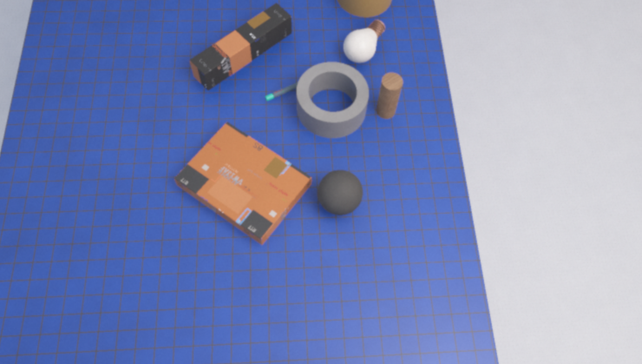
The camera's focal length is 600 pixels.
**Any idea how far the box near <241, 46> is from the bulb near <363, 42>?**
19.7 cm

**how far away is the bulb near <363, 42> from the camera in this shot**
Approximately 97.0 cm.

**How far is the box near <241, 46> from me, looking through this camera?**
96.6 cm.

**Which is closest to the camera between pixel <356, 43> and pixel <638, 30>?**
Pixel <356, 43>, it seems.

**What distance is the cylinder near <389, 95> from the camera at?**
Maybe 90.7 cm.

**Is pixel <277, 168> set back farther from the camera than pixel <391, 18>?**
no

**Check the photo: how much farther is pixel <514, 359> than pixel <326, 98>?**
Pixel <514, 359> is 43.5 cm farther back.

